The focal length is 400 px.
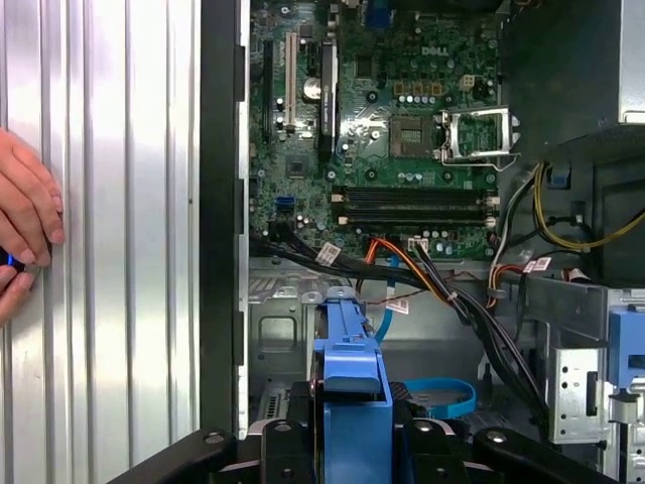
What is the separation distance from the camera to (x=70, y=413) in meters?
0.394

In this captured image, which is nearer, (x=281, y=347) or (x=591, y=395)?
(x=591, y=395)

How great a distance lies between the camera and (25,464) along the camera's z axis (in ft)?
1.286

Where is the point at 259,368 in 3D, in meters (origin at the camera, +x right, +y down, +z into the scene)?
(-0.060, 0.121, 0.396)

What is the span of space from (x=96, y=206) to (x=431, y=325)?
14.05 inches

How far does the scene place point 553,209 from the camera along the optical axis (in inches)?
16.00

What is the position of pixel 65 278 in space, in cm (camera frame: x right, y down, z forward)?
(-25.2, 3.2, 39.2)

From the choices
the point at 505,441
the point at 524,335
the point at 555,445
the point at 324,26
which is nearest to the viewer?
the point at 505,441

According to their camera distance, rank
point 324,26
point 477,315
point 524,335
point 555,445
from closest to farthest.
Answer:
point 555,445 < point 477,315 < point 524,335 < point 324,26

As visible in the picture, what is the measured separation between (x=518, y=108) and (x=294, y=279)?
10.26 inches

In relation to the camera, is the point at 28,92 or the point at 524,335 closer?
the point at 524,335

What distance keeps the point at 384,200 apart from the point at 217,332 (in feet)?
0.708

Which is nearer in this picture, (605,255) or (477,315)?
(477,315)

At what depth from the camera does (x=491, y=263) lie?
0.401m

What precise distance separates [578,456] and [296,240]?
0.254 metres

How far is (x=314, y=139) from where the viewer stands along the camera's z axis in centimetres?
38.1

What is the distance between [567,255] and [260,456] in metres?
0.406

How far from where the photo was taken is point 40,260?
1.235ft

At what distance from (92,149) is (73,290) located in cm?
14.0

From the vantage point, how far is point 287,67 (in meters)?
0.366

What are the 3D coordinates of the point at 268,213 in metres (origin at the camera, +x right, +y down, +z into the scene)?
(-0.049, -0.031, 0.379)

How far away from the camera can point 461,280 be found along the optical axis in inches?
15.89

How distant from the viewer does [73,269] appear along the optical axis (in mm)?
391
